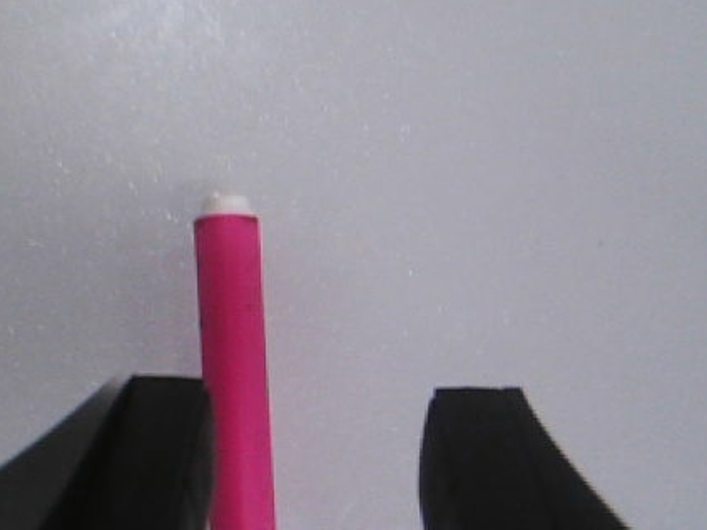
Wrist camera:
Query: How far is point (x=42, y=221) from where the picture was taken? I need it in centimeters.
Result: Roughly 20cm
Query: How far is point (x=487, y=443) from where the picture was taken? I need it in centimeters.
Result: Roughly 10cm
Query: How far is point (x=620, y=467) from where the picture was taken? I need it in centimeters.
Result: Roughly 21cm
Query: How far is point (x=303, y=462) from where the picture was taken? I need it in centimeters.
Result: Roughly 20cm
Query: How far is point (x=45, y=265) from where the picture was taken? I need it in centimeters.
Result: Roughly 20cm
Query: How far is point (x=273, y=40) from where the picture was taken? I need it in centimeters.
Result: Roughly 21cm
